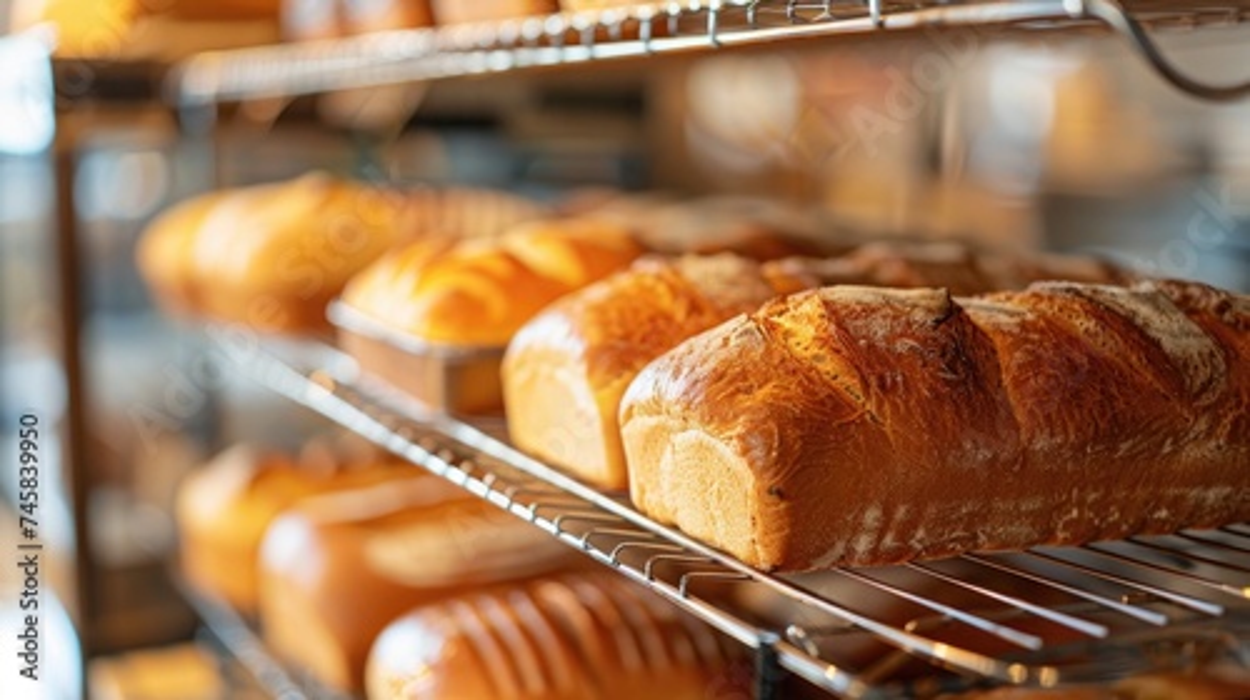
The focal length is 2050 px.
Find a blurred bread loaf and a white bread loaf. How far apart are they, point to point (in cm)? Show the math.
Blurred bread loaf: at (293, 246), depth ≈ 125.8 cm
White bread loaf: at (383, 566), depth ≈ 117.2 cm
Difference across the image ≈ 19.8 cm
Depth difference = 125.8 − 117.2 = 8.6 cm
Total distance = √(difference across the image² + depth difference²) = √(19.8² + 8.6²) = 21.6 cm
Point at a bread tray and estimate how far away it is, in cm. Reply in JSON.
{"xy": [423, 363], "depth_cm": 102.4}
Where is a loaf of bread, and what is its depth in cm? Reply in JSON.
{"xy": [683, 306], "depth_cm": 91.0}
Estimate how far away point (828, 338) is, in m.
0.797
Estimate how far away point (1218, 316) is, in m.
0.845
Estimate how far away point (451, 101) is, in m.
1.644
